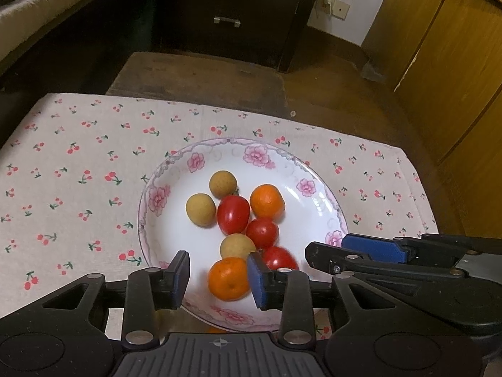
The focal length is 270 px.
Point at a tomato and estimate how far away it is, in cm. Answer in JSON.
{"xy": [232, 214], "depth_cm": 23.0}
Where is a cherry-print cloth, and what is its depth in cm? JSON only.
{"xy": [60, 184], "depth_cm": 24.4}
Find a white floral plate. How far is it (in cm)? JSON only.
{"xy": [164, 198], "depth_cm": 23.7}
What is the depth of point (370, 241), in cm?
17.8
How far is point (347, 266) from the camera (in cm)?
14.0
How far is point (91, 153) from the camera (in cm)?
27.4
